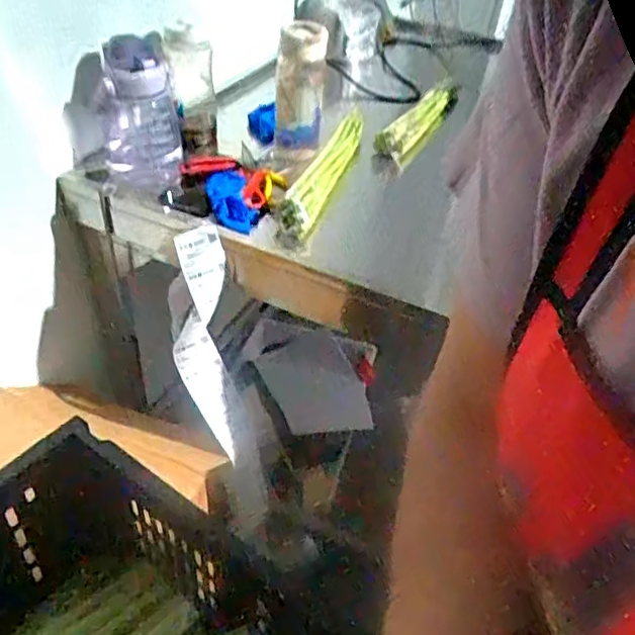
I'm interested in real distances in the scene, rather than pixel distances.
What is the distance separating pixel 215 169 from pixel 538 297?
30.78 inches

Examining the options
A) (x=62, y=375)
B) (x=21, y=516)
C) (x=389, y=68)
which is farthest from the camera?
(x=389, y=68)

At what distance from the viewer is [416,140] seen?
111.4 cm

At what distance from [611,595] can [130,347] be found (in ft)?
3.728

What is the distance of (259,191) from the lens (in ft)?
2.996

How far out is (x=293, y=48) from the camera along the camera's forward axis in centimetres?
96.6

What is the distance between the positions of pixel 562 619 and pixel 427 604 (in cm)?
15.5

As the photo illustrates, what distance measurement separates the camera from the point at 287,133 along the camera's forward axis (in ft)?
3.297

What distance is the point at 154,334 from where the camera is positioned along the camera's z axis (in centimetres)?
128.3

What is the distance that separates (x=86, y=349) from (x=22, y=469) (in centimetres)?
70.8

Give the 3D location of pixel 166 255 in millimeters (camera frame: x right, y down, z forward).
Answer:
(-230, -95, 944)

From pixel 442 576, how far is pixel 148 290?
2.887 feet

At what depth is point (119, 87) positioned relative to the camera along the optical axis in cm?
80.2

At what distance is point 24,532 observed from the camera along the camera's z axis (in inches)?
21.20

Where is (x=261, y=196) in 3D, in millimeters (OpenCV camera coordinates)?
(-82, -177, 910)

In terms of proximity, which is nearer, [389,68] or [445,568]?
[445,568]

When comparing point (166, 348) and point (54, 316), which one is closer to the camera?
point (54, 316)

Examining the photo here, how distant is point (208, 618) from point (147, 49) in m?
0.660

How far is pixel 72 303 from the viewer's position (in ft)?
3.529

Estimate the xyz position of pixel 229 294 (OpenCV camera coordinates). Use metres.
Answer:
(-0.121, -0.031, 0.846)

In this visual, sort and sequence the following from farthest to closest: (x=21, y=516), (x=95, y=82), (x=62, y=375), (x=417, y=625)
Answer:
1. (x=62, y=375)
2. (x=95, y=82)
3. (x=21, y=516)
4. (x=417, y=625)

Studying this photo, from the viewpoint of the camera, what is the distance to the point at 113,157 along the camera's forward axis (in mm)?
933

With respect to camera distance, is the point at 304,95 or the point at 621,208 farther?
the point at 304,95
